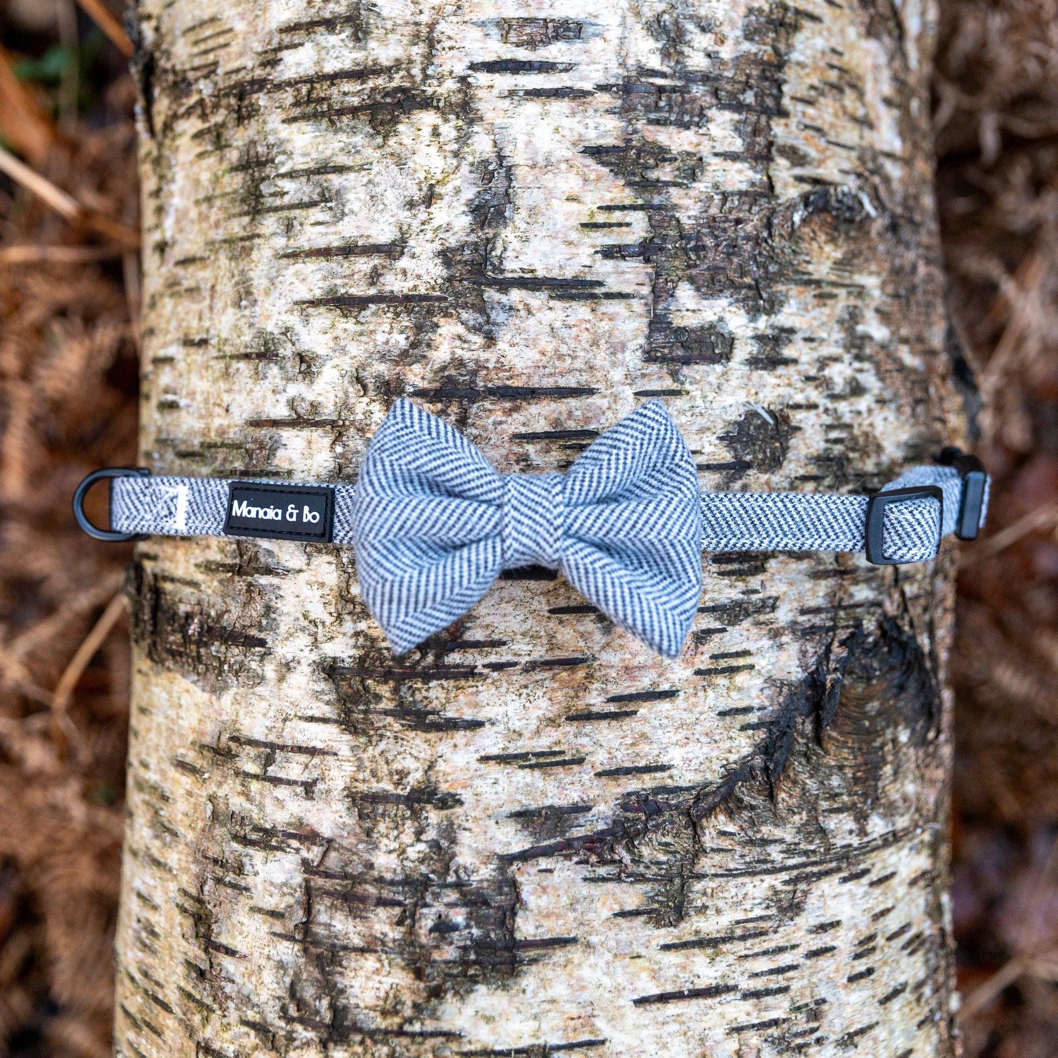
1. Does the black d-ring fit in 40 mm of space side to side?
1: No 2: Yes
2
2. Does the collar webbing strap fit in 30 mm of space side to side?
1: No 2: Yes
2
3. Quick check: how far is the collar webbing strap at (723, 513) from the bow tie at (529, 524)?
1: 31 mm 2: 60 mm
2
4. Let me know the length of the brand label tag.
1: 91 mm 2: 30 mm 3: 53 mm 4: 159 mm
2
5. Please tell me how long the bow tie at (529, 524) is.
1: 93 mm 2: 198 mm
1
